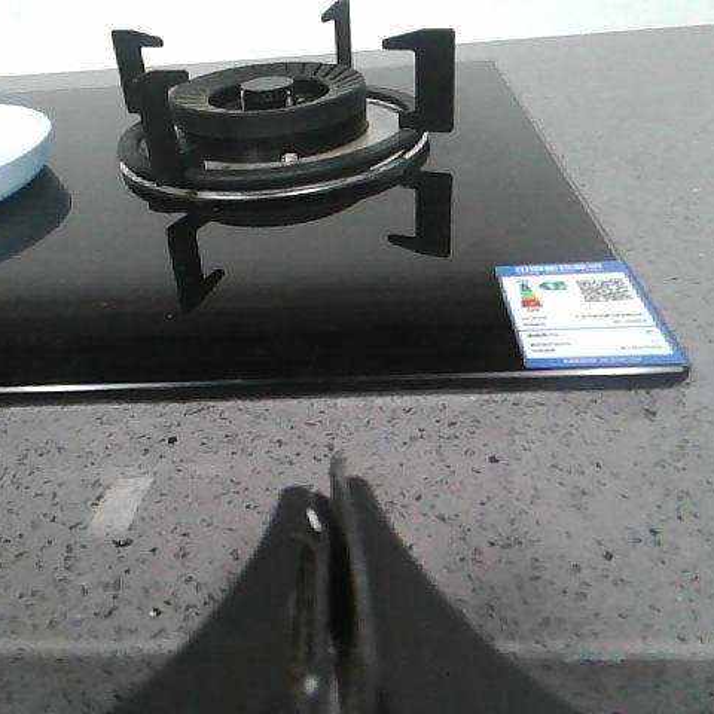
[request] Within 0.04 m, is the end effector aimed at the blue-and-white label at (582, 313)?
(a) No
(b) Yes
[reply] a
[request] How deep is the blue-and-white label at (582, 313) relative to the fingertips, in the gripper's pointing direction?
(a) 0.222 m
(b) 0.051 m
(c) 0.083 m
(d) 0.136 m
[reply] d
